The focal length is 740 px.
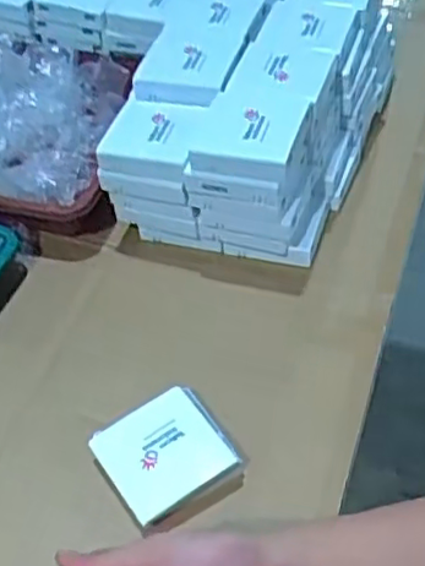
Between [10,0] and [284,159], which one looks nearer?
[284,159]

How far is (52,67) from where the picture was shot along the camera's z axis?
80.8cm

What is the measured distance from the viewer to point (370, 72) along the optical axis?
76.5 centimetres

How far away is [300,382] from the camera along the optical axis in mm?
648

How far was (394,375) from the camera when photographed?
1437mm

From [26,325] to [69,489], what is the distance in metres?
0.17

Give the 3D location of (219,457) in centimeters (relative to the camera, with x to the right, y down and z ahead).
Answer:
(0.5, 12.9, 53.1)

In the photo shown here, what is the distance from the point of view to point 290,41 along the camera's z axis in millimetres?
698

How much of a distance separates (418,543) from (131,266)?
400 mm

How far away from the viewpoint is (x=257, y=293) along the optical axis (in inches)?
25.91

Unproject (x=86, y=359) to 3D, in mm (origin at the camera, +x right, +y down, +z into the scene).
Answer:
(-110, 68, 643)

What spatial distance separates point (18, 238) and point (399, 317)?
3.827ft

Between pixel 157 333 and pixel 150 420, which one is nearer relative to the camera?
pixel 150 420

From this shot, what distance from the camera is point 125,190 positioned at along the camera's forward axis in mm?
674

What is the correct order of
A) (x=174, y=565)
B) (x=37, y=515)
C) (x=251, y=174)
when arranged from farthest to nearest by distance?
(x=251, y=174) > (x=37, y=515) > (x=174, y=565)

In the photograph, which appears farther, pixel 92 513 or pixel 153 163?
pixel 153 163

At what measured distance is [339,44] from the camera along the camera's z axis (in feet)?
2.33

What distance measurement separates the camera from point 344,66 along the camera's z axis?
2.332ft

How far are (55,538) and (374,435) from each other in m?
0.93

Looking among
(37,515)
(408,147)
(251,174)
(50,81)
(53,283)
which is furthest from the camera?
(408,147)

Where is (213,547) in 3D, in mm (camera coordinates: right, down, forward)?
(1, 147, 397)

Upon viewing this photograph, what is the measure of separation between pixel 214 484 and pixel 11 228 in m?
0.32

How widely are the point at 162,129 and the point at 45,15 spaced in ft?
0.79
